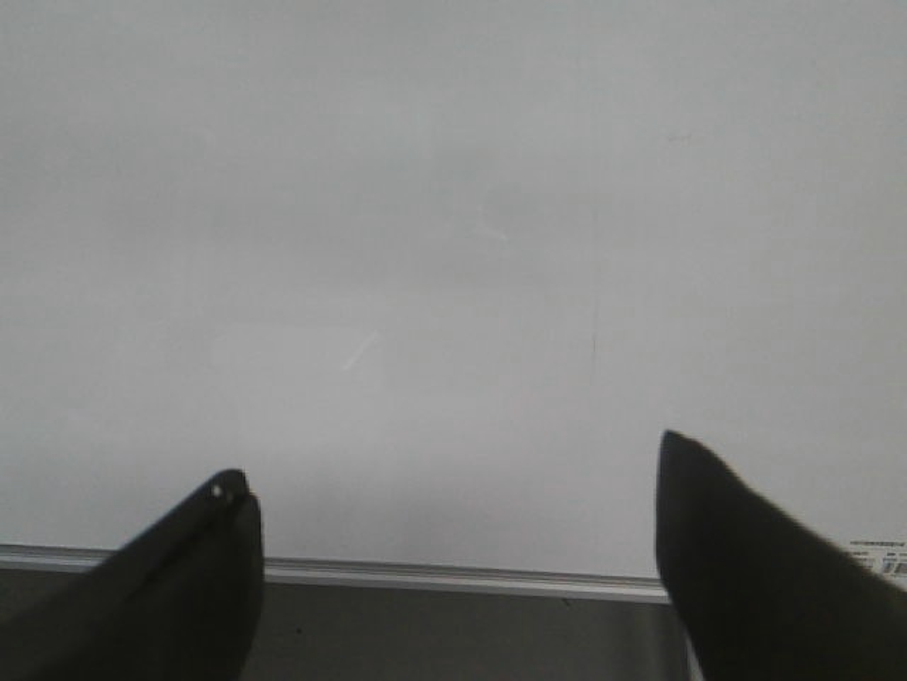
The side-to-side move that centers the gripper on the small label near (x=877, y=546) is 22.5 centimeters to the right.
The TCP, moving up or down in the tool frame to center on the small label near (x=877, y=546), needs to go 17.3 centimeters down.
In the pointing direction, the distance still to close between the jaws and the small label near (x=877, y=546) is 21.5 centimeters.
